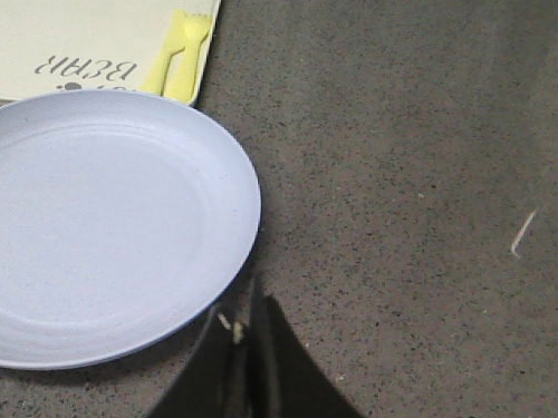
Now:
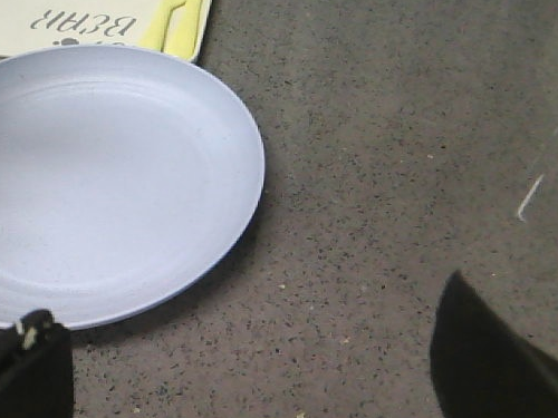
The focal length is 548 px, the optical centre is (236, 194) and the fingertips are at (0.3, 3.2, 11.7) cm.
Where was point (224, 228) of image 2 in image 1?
[221, 266]
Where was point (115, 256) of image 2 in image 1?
[114, 294]
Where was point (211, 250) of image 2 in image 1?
[209, 287]
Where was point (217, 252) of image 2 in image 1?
[214, 290]
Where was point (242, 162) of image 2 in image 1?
[239, 201]
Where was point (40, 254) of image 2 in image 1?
[41, 293]
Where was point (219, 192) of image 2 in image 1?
[216, 231]
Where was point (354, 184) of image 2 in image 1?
[347, 222]
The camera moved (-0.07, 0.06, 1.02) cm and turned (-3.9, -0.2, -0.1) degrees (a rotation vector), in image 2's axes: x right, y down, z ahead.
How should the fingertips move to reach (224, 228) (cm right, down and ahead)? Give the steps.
Match in image 1: (221, 266)
Lens distortion: small
Corrected for the turn = (221, 266) rotated by (3.9, 0.2, 0.1) degrees = (223, 228)
Disparity in x = 223 − 224 = -1 px, too small to triangulate
Depth by eye ≈ 31.6 cm
Right of the camera = (x − centre x) × depth / focal length = (224 − 236) × 31.6 / 548 = -0.7 cm
Down from the camera = (y − centre y) × depth / focal length = (228 − 194) × 31.6 / 548 = 2.0 cm
Offset = (right, down, depth) − fingertips = (-0.7, 2.0, 31.6) − (0.3, 3.2, 11.7) = (-1.0, -1.2, 19.9) cm
Between the fingers? no
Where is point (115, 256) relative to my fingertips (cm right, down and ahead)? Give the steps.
Match in image 1: (114, 294)
Lens distortion: small
Corrected for the turn = (114, 294) rotated by (3.9, 0.2, 0.1) degrees = (117, 256)
Disparity in x = 117 − 115 = 2 px, too small to triangulate
Depth by eye ≈ 32.0 cm
Right of the camera = (x − centre x) × depth / focal length = (115 − 236) × 32.0 / 548 = -7.1 cm
Down from the camera = (y − centre y) × depth / focal length = (256 − 194) × 32.0 / 548 = 3.6 cm
Offset = (right, down, depth) − fingertips = (-7.1, 3.6, 32.0) − (0.3, 3.2, 11.7) = (-7.4, 0.4, 20.3) cm
Between the fingers? no
